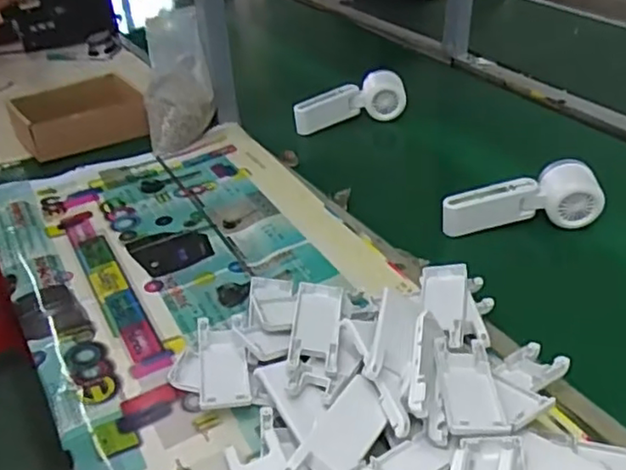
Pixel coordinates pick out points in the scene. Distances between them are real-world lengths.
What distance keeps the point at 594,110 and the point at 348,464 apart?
68.5 centimetres

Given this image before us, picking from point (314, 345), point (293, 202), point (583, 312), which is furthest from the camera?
point (293, 202)

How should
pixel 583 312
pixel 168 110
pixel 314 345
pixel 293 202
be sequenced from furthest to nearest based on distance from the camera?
pixel 168 110
pixel 293 202
pixel 583 312
pixel 314 345

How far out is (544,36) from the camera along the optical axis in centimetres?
115.7

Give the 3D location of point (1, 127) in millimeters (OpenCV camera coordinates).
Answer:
(-428, -148, 900)

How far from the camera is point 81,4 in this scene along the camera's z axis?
1248 millimetres

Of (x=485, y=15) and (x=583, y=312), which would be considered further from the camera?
(x=485, y=15)

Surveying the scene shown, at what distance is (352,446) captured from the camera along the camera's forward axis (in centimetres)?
44.2

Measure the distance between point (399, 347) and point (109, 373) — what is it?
243 mm

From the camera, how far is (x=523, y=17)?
4.137ft

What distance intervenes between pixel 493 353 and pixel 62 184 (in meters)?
0.563

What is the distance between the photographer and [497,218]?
69.5cm

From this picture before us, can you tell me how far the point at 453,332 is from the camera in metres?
0.521

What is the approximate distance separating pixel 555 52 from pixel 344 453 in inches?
34.43

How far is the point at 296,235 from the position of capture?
69.4 cm

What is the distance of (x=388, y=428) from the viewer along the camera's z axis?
0.465m

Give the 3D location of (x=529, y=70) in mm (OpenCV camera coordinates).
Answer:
(346, -263, 1051)

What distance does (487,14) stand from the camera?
4.160 ft

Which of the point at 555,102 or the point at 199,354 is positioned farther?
the point at 555,102

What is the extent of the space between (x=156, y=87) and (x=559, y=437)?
650 millimetres

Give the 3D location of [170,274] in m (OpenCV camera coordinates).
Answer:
(-0.143, 0.039, 0.654)

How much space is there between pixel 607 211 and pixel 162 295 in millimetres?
472

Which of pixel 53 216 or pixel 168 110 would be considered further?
pixel 168 110
